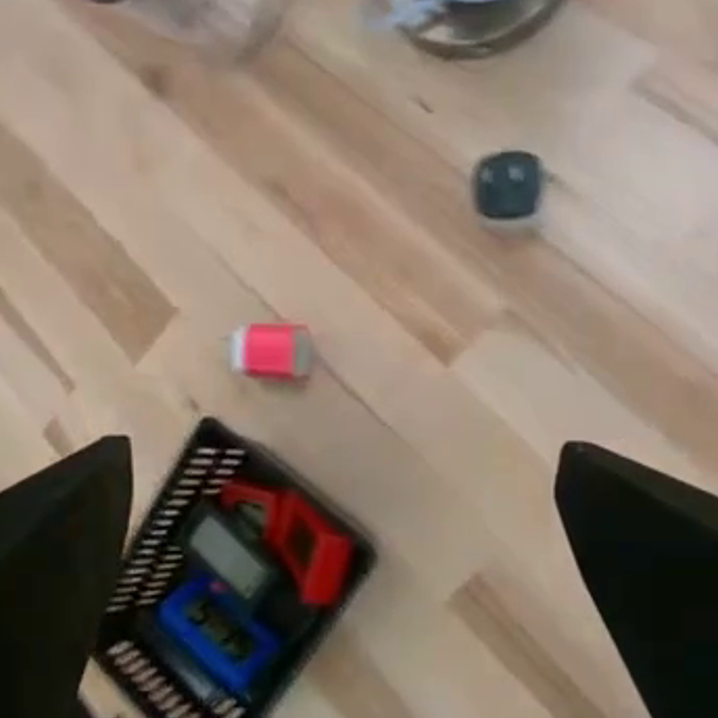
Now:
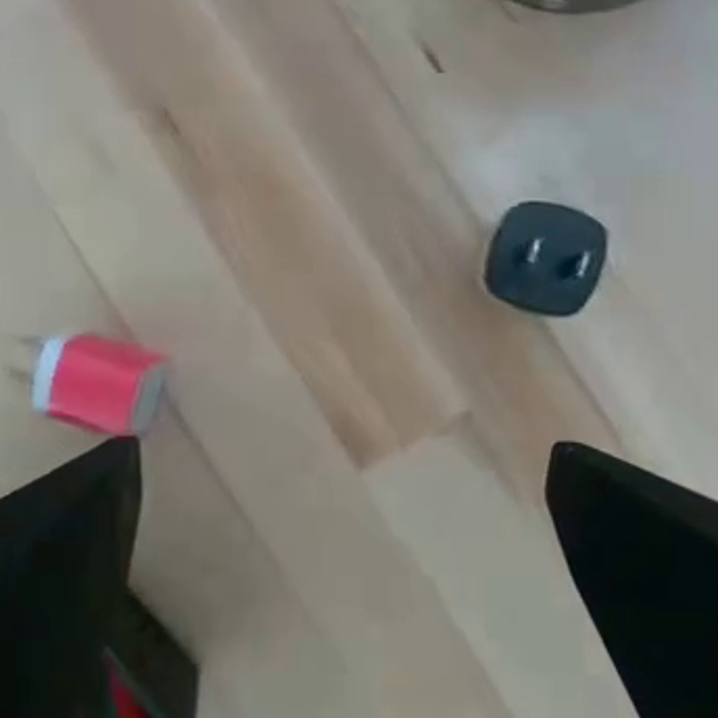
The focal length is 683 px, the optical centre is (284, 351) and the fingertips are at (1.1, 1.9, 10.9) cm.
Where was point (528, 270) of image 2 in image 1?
[494, 191]
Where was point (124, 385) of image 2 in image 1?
[284, 339]
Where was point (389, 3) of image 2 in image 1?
[387, 84]
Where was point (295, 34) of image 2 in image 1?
[339, 119]
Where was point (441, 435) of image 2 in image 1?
[493, 328]
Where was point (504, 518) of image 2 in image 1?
[553, 373]
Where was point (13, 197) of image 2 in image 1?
[204, 264]
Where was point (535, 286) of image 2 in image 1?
[504, 200]
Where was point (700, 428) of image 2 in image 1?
[668, 269]
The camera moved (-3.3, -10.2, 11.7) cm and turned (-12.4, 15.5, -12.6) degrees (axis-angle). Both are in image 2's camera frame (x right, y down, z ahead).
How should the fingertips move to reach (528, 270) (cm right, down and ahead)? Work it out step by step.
Same point in image 1: (494, 191)
Lens distortion: small
Corrected for the turn = (494, 191) rotated by (12.4, -15.5, 12.6) degrees = (358, 70)
Shift in y = 70 - 270 = -200 px
Pixels from centre = 70 - 351 = -281 px
Depth = (focal length * move down - pixels from centre * move ahead) / shift = (683 * (-10.2) - (-281) * 11.7) / (-200) = (-6966.6 - (-3287.7)) / (-200) = -3678.9 / (-200) = 18.4 cm
Right of the camera = (x - centre x) * depth / focal length = (528 - 284) * 18.4 / 683 = 6.6 cm
Down from the camera = (y - centre y) * depth / focal length = (270 - 351) * 18.4 / 683 = -2.2 cm
From the fingertips = (right, down, depth) - fingertips = (6.6, -2.2, 18.4) - (1.1, 1.9, 10.9) = (5.5, -4.1, 7.5) cm
Between the fingers? no
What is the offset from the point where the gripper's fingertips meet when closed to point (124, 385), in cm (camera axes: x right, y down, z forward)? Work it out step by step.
Same point in image 1: (284, 339)
Lens distortion: small
Corrected for the turn = (284, 339) rotated by (12.4, -15.5, 12.6) degrees = (113, 164)
Shift in y = 164 - 385 = -221 px
Pixels from centre = 164 - 351 = -187 px
Depth = (focal length * move down - pixels from centre * move ahead) / shift = (683 * (-10.2) - (-187) * 11.7) / (-221) = (-6966.6 - (-2187.9)) / (-221) = -4778.7 / (-221) = 21.6 cm
Right of the camera = (x - centre x) * depth / focal length = (124 - 284) * 21.6 / 683 = -5.1 cm
Down from the camera = (y - centre y) * depth / focal length = (385 - 351) * 21.6 / 683 = 1.1 cm
From the fingertips = (right, down, depth) - fingertips = (-5.1, 1.1, 21.6) - (1.1, 1.9, 10.9) = (-6.2, -0.8, 10.7) cm
Between the fingers? no
